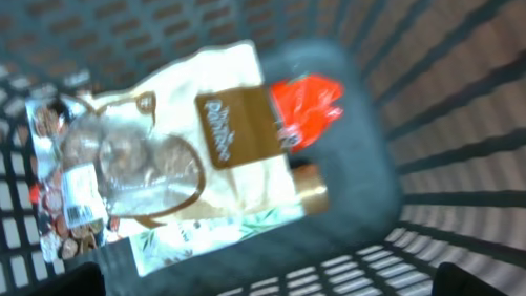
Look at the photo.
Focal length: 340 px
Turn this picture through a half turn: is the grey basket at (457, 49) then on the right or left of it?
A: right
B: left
B
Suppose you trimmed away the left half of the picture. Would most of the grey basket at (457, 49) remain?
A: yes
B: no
A
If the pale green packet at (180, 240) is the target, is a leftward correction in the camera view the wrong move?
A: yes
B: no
B
